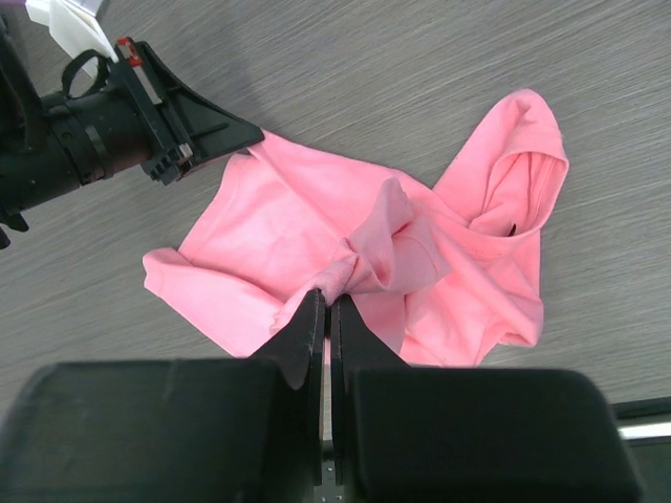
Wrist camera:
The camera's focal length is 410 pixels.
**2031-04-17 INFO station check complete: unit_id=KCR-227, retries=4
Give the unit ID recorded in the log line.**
The unit ID is KCR-227.

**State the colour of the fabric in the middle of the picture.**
The fabric is pink.

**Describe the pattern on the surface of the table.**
It has a fine, streaky grain like wood.

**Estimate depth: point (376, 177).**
373 mm

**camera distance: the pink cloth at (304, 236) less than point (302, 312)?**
no

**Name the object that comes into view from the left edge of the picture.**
It is a black robotic arm with a gripper at its end.

